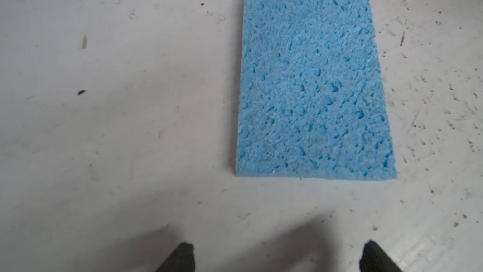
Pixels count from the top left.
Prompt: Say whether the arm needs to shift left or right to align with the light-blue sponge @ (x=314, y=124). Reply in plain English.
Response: It's right for the light-blue sponge @ (x=314, y=124).

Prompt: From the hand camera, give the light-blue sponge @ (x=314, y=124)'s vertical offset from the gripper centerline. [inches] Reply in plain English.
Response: 1.2 inches up in the wrist view.

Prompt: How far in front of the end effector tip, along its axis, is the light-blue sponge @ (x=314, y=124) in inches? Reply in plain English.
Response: Still 1.6 inches.

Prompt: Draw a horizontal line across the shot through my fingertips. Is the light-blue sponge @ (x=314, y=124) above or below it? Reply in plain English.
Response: In the shot, the light-blue sponge @ (x=314, y=124) is above the fingertips.

